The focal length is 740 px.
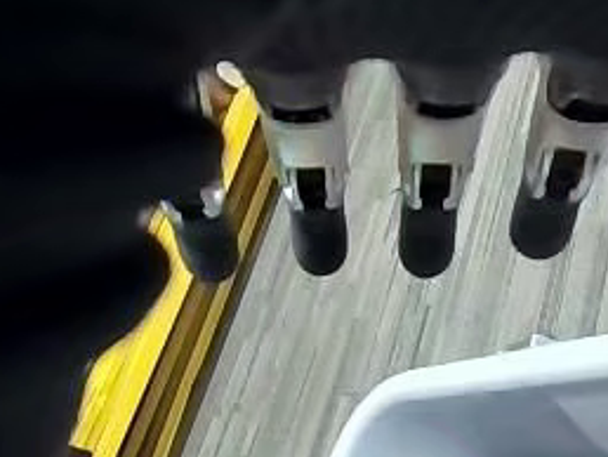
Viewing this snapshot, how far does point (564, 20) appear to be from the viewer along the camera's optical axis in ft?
0.29

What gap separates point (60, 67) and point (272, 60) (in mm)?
39

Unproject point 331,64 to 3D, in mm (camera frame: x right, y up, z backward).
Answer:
(4, 21, -101)

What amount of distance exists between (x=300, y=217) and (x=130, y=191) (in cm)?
11.5

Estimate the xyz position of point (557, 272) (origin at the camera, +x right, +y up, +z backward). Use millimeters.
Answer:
(337, -58, -984)

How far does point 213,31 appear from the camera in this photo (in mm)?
68

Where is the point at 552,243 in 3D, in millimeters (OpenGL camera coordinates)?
(58, -4, -173)

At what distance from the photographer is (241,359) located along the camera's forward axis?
1592mm

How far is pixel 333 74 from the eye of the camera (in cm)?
11.5

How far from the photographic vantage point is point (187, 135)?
7.0 centimetres

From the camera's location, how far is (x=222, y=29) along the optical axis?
0.07 m

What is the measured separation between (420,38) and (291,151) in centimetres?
6.4

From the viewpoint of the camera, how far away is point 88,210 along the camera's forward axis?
6.2cm

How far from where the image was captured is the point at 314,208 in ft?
0.57

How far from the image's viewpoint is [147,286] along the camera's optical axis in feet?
0.24
